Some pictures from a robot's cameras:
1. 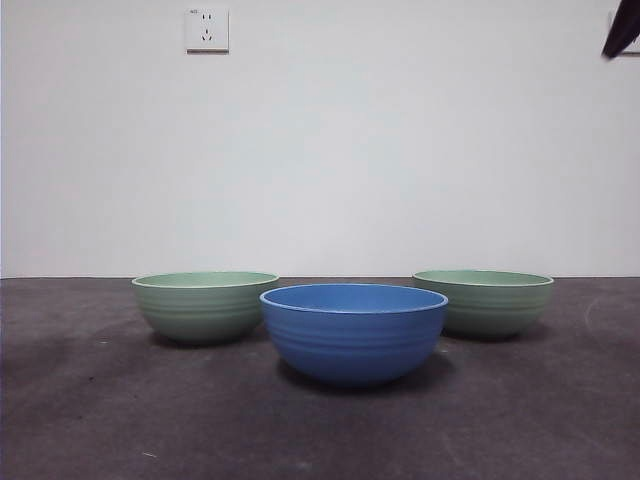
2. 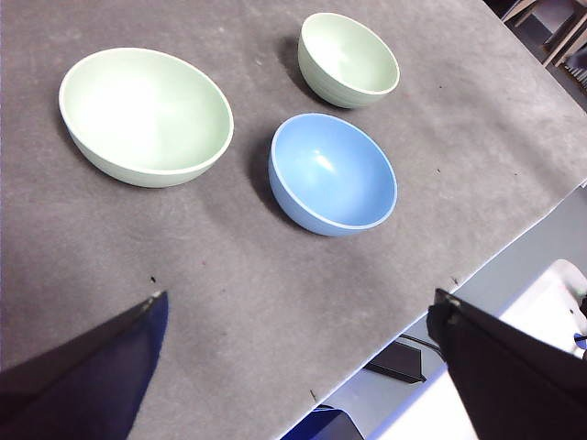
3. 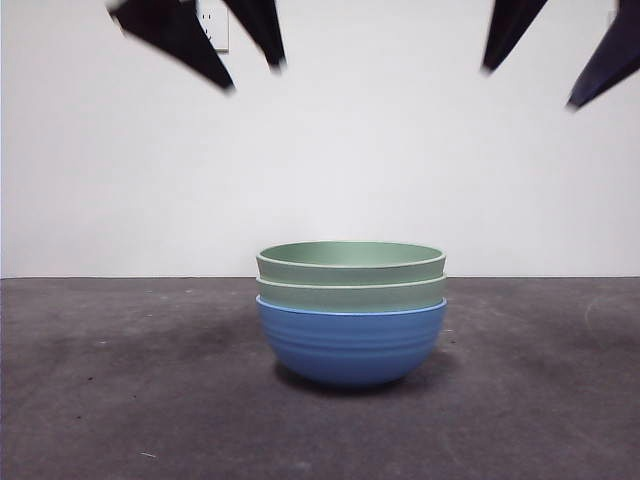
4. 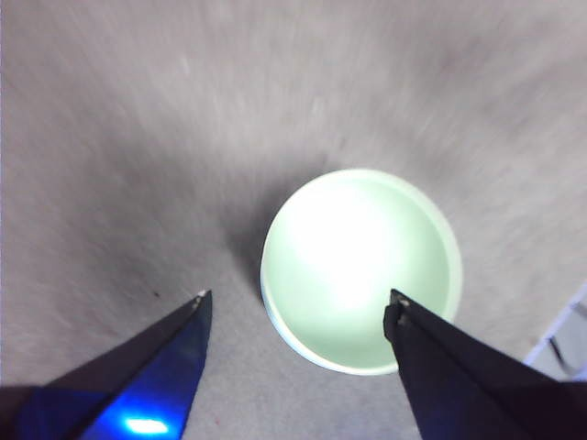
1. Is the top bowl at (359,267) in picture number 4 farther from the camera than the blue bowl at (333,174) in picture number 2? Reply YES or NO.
NO
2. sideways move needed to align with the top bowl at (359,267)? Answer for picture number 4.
0.051 metres right
